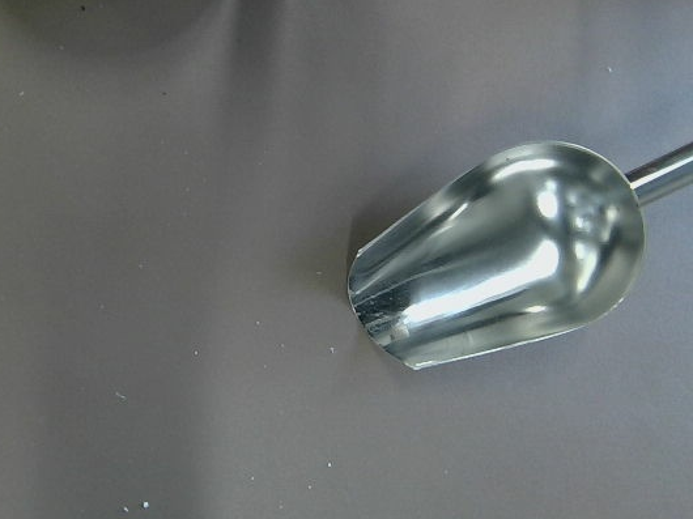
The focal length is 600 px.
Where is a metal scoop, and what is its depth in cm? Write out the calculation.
Pixel: (497, 255)
Edge pixels: (347, 288), (641, 215)
Size in pixels = sqrt((641 - 347)**2 + (288 - 215)**2) = 303 px
Physical size ~ 15.1 cm
Distance from the camera = focal length * physical size / size in pixels = 600 * 15.1 / 303 = 29.9 cm
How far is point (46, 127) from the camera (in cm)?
33.3
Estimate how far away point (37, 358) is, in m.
0.329
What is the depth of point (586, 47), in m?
0.345
